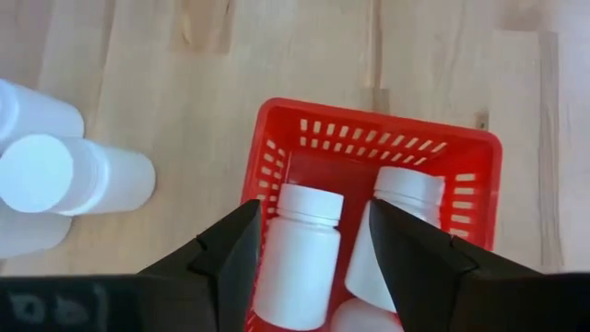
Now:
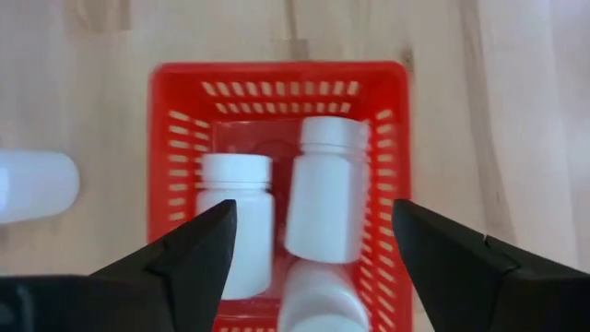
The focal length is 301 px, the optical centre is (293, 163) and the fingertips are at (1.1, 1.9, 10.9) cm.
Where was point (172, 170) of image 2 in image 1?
[259, 194]
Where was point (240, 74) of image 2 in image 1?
[338, 118]
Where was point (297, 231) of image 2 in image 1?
[360, 273]
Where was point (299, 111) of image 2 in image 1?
[373, 156]
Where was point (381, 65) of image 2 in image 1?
[478, 133]
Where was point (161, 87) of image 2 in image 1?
[268, 118]
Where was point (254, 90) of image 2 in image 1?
[343, 133]
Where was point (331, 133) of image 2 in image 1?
[409, 185]
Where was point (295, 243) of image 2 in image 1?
[356, 284]
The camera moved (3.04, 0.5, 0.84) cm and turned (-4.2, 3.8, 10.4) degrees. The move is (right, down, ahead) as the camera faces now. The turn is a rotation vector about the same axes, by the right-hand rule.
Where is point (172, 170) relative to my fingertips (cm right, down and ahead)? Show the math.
Match in image 1: (259, 194)
Lens distortion: small
Corrected for the turn = (259, 194) rotated by (4.2, -3.8, -10.4) degrees = (243, 180)
Parallax in x = 243 - 172 = 71 px
Pixels from centre = 243 - 293 = -50 px
Depth = (focal length * move right - pixels from centre * move ahead) / parallax = (301 * 3.04 - (-50) * 0.84) / 71 = (915.04 - (-42)) / 71 = 957.04 / 71 = 13.5 cm
Right of the camera = (x - centre x) * depth / focal length = (172 - 293) * 13.5 / 301 = -5.4 cm
Down from the camera = (y - centre y) * depth / focal length = (170 - 163) * 13.5 / 301 = 0.3 cm
From the fingertips = (right, down, depth) - fingertips = (-5.4, 0.3, 13.5) - (1.1, 1.9, 10.9) = (-6.5, -1.6, 2.6) cm
Between the fingers? no
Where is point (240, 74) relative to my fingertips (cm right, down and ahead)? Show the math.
Match in image 1: (338, 118)
Lens distortion: small
Corrected for the turn = (338, 118) rotated by (4.2, -3.8, -10.4) degrees = (307, 90)
Parallax in x = 307 - 240 = 67 px
Pixels from centre = 307 - 293 = 14 px
Depth = (focal length * move right - pixels from centre * move ahead) / parallax = (301 * 3.04 - 14 * 0.84) / 67 = (915.04 - 11.76) / 67 = 903.28 / 67 = 13.5 cm
Right of the camera = (x - centre x) * depth / focal length = (240 - 293) * 13.5 / 301 = -2.4 cm
Down from the camera = (y - centre y) * depth / focal length = (74 - 163) * 13.5 / 301 = -4.0 cm
From the fingertips = (right, down, depth) - fingertips = (-2.4, -4.0, 13.5) - (1.1, 1.9, 10.9) = (-3.5, -5.9, 2.6) cm
Between the fingers? no
